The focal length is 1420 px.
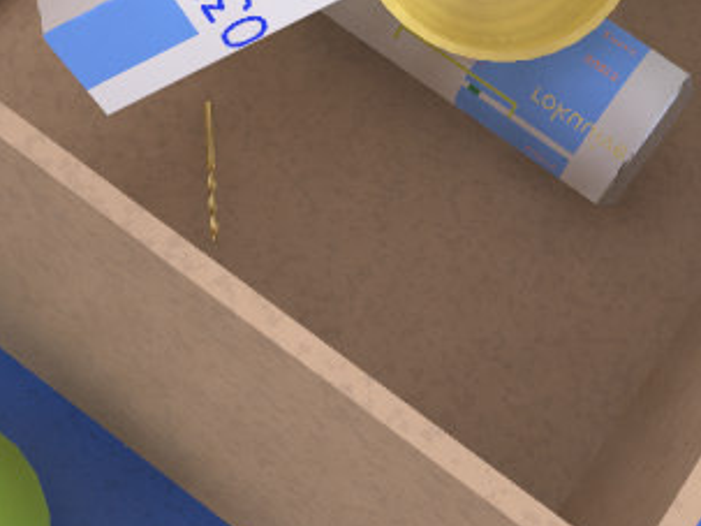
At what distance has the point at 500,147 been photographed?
0.500m

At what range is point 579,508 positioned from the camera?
410mm

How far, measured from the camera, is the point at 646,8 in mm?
531

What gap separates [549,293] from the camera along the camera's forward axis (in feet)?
1.580

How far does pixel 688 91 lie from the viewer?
18.20 inches
